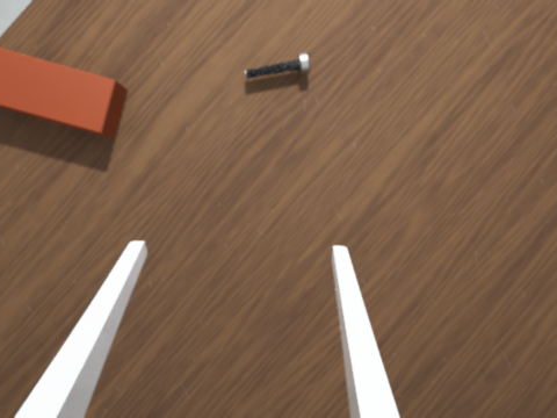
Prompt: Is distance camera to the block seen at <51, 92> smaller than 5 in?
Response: no

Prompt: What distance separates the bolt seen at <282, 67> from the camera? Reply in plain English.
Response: I'd estimate 10.8 in.

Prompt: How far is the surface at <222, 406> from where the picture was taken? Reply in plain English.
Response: Roughly 11.3 in.

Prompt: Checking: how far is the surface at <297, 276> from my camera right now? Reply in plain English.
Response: Depth: 11.3 in.

